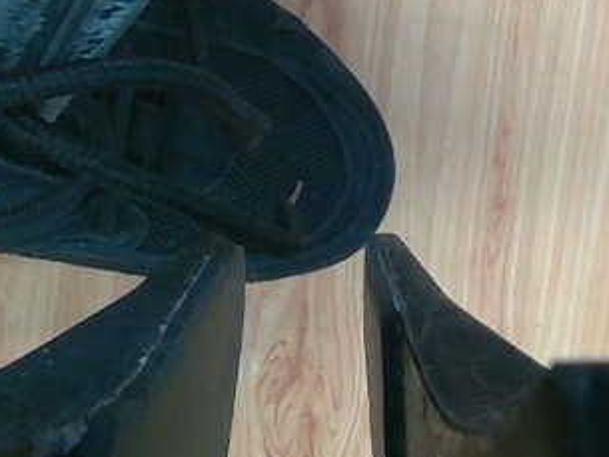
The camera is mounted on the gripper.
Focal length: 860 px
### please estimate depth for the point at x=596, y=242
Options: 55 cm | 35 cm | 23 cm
35 cm

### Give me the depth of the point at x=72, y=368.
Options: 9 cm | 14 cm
9 cm

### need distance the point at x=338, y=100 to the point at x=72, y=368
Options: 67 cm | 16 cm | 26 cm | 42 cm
16 cm

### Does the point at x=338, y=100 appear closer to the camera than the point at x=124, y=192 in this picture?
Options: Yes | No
No

